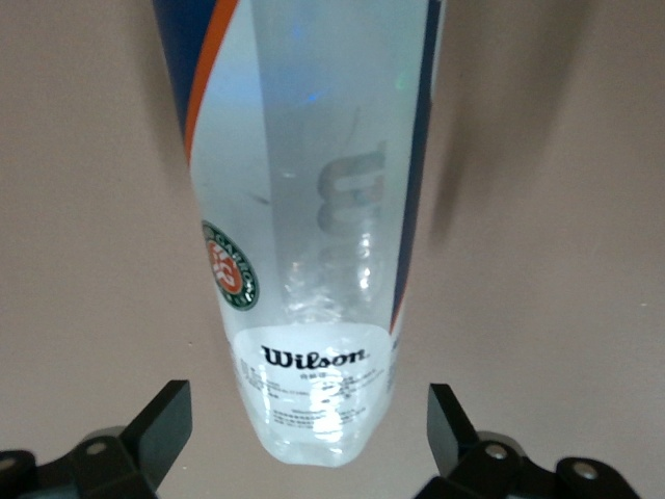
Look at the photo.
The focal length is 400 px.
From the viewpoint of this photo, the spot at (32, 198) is 7.2 inches away.
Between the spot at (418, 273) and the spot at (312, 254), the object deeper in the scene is the spot at (418, 273).
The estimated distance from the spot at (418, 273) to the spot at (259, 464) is 9.1 inches.
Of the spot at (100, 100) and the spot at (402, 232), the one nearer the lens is the spot at (402, 232).
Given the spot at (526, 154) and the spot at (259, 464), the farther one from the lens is the spot at (259, 464).
